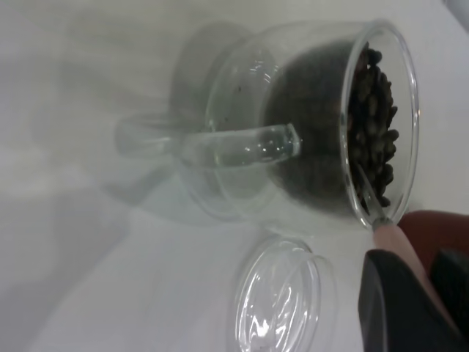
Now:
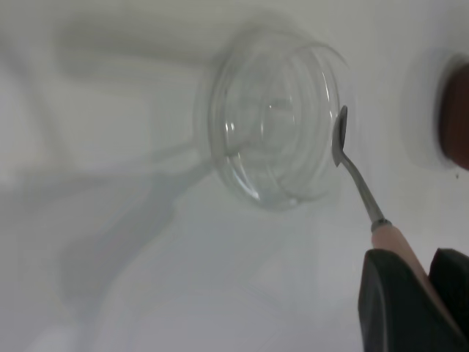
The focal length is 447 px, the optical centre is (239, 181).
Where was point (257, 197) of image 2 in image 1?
out of view
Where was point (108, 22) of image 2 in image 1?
[155, 271]
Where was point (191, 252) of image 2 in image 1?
out of view
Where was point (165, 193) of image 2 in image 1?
out of view
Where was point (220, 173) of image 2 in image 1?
out of view
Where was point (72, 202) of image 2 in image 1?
out of view
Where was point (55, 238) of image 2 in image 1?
out of view
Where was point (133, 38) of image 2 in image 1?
[172, 278]
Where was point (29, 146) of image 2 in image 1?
out of view
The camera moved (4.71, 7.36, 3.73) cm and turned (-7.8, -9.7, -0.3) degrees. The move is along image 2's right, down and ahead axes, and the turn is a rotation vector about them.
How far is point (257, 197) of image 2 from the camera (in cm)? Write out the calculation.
In image 1: out of view, so can't triangulate
Depth ~ 24.1 cm
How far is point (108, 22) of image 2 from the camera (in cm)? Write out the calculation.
In image 1: (155, 271)
Lens distortion: small
With the camera's turn undone = (155, 271) rotated by (7.8, 9.7, 0.3) degrees = (232, 208)
Shift in y = 208 - 22 = 186 px
Pixels from centre = 208 - 181 = 27 px
Depth = (focal length * move down - pixels from centre * move ahead) / shift = (447 * 7.36 - 27 * 3.73) / 186 = (3289.92 - 100.71) / 186 = 3189.21 / 186 = 17.1 cm
